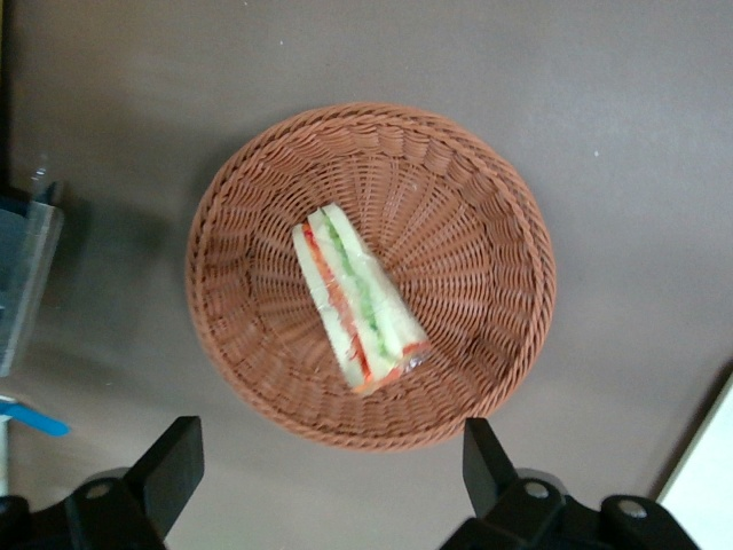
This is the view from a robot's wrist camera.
### Say the depth of the sandwich near x=355, y=298.
(1) 52.5 cm
(2) 18.7 cm
(3) 31.4 cm
(3) 31.4 cm

### From the camera's point of view, which is nearer: the basket near x=481, y=205 or the spot at x=129, y=442?
(1) the spot at x=129, y=442
(2) the basket near x=481, y=205
(2) the basket near x=481, y=205

### distance from camera to the spot at x=411, y=258?
(1) 61.7 cm
(2) 37.8 cm
(2) 37.8 cm

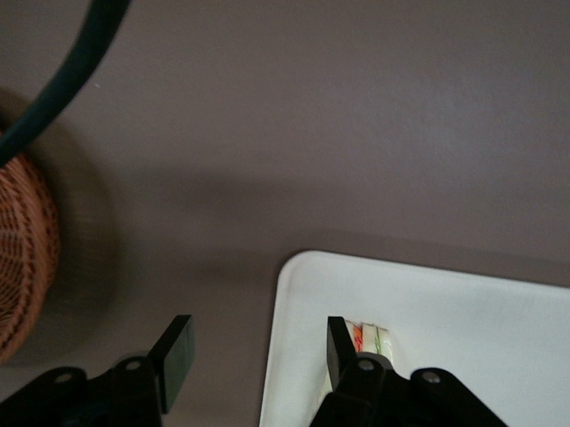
### Say the depth of the basket near x=23, y=257.
(1) 28.8 cm
(2) 15.4 cm
(1) 28.8 cm

### distance from camera to the spot at x=319, y=234?
(1) 18.2 cm
(2) 10.3 cm
(3) 32.1 cm
(3) 32.1 cm

